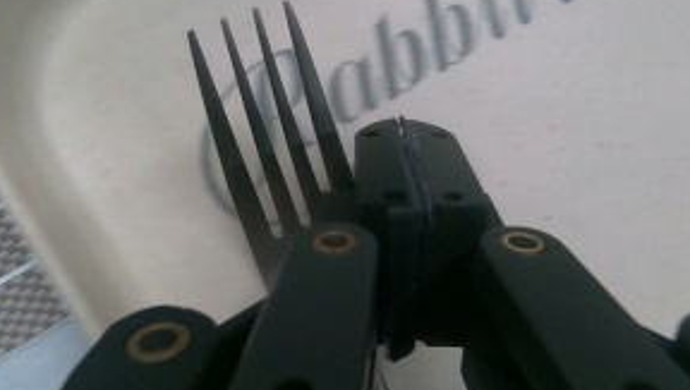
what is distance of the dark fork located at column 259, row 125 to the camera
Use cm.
About 10.6 cm
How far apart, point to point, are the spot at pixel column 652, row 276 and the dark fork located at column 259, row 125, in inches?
About 3.7 in
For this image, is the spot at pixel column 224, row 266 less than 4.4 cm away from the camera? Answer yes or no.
No
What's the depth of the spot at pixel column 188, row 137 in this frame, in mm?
About 105 mm
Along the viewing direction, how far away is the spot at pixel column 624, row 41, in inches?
About 4.8 in
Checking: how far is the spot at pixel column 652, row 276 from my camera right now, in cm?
About 11.7 cm
